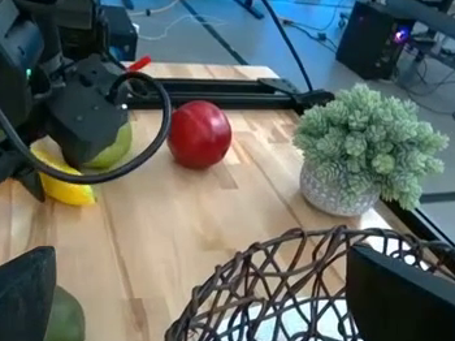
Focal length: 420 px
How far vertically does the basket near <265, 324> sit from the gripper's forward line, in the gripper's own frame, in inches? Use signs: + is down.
5.8
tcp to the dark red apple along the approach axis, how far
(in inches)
15.6
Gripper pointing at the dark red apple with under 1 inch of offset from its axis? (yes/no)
No.
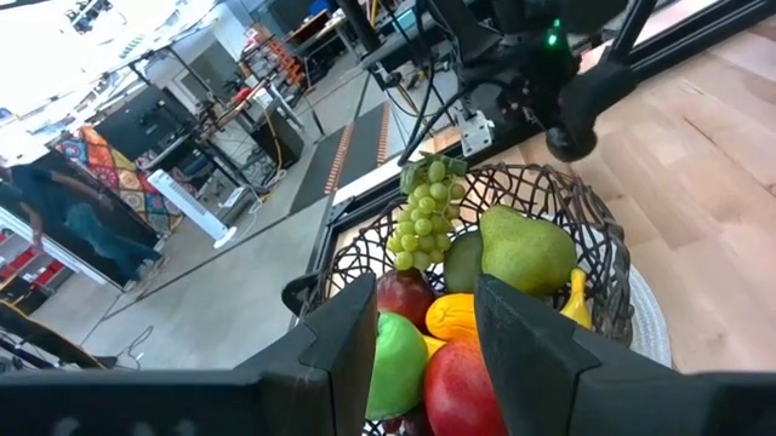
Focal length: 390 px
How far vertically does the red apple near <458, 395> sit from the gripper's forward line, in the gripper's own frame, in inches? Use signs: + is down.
5.2
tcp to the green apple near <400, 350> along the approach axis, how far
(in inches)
5.6
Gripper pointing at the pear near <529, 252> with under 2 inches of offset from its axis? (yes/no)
No.
